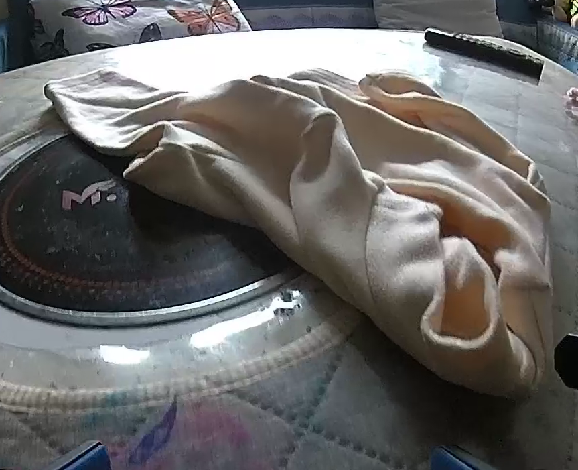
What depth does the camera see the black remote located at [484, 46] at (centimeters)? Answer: approximately 59.0 centimeters
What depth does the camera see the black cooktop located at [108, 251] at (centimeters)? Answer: approximately 24.1 centimeters
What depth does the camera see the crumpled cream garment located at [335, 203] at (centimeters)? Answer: approximately 22.7 centimeters
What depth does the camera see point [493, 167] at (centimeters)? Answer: approximately 27.1 centimeters
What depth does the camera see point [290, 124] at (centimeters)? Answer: approximately 27.1 centimeters
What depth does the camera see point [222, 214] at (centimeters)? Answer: approximately 25.9 centimeters
